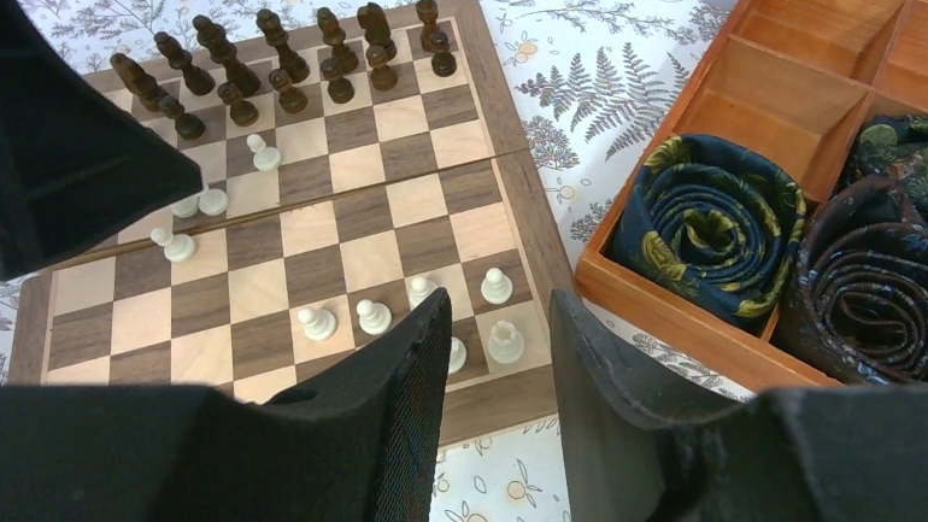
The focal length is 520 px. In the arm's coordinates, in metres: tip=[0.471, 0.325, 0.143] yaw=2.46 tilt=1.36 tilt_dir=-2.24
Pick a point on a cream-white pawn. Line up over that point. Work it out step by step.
Cream-white pawn: pixel (507, 338)
Where the gripper would land: (515, 384)
Error right in the picture ~ -0.002 m
Error up in the picture ~ 0.017 m
Picture right, in the arm's axes = (cos(yaw), sin(yaw)) = (cos(2.46), sin(2.46)) = (-0.777, 0.630)
Picture up, in the arm's axes = (-sin(yaw), cos(yaw)) = (-0.630, -0.777)
Move = error right * picture right + error up * picture up = -0.002 * (-0.777, 0.630) + 0.017 * (-0.630, -0.777) = (-0.009, -0.014) m
New position = tip + move = (0.471, 0.325) + (-0.009, -0.014) = (0.462, 0.311) m
Distance to move = sqrt((-0.009)**2 + (-0.014)**2) = 0.017 m
Lined up before the move (within 0.02 m)? 0.017 < 0.02, so yes
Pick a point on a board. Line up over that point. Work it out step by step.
Board: pixel (131, 317)
Where the gripper would land: (515, 384)
Error right in the picture ~ -0.200 m
Error up in the picture ~ 0.035 m
Picture right, in the arm's axes = (cos(yaw), sin(yaw)) = (cos(2.46), sin(2.46)) = (-0.777, 0.630)
Picture up, in the arm's axes = (-sin(yaw), cos(yaw)) = (-0.630, -0.777)
Move = error right * picture right + error up * picture up = -0.200 * (-0.777, 0.630) + 0.035 * (-0.630, -0.777) = (0.133, -0.153) m
New position = tip + move = (0.471, 0.325) + (0.133, -0.153) = (0.604, 0.172) m
Distance to move = sqrt(0.133**2 + (-0.153)**2) = 0.203 m
Lined up before the move (within 0.02 m)? 0.203 >= 0.02, so no
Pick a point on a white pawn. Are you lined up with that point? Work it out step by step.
White pawn: pixel (266, 153)
Where the gripper would land: (515, 384)
Error right in the picture ~ -0.143 m
Error up in the picture ~ 0.130 m
Picture right, in the arm's axes = (cos(yaw), sin(yaw)) = (cos(2.46), sin(2.46)) = (-0.777, 0.630)
Picture up, in the arm's axes = (-sin(yaw), cos(yaw)) = (-0.630, -0.777)
Move = error right * picture right + error up * picture up = -0.143 * (-0.777, 0.630) + 0.130 * (-0.630, -0.777) = (0.029, -0.191) m
New position = tip + move = (0.471, 0.325) + (0.029, -0.191) = (0.500, 0.134) m
Distance to move = sqrt(0.029**2 + (-0.191)**2) = 0.193 m
Lined up (within 0.02 m)? 0.193 >= 0.02, so no
